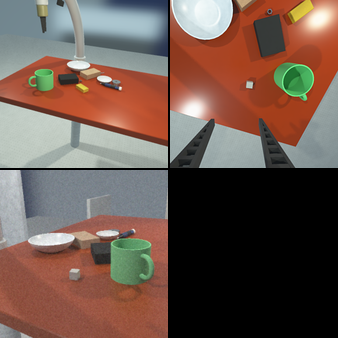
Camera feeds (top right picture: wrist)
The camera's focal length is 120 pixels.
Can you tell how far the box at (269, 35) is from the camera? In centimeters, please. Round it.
32cm

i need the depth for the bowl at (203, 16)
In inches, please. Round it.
12in

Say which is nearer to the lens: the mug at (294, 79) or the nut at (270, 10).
the nut

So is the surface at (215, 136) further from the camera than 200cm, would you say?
no

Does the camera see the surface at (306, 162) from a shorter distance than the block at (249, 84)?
no

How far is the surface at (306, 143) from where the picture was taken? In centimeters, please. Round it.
163cm

